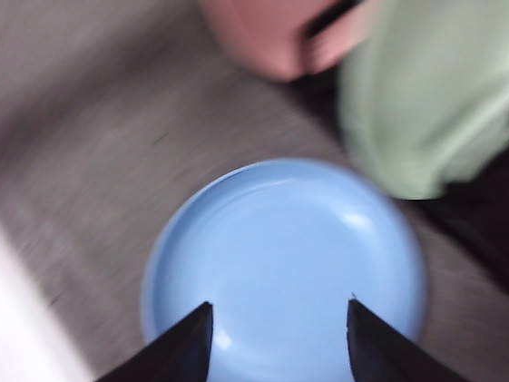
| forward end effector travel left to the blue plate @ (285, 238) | 20cm |
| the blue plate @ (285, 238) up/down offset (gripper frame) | down: 7cm |
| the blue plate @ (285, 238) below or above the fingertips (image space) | above |
